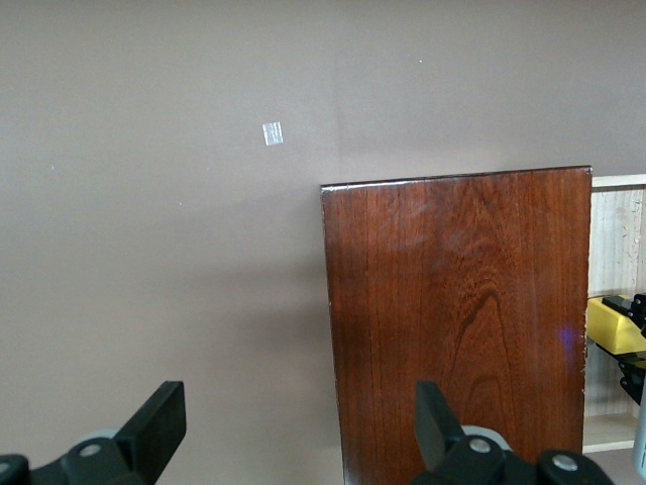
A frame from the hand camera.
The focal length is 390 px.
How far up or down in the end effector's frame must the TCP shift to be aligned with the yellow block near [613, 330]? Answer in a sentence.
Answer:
The TCP, moving up or down in the tool frame to center on the yellow block near [613, 330], needs to go 56 millimetres down.
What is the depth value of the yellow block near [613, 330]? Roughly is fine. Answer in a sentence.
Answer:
Relative to the camera, the yellow block near [613, 330] sits at a depth of 436 millimetres.
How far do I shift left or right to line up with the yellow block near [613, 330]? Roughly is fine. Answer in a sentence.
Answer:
The left/right gap between the gripper fingers and the yellow block near [613, 330] measures 333 millimetres right.
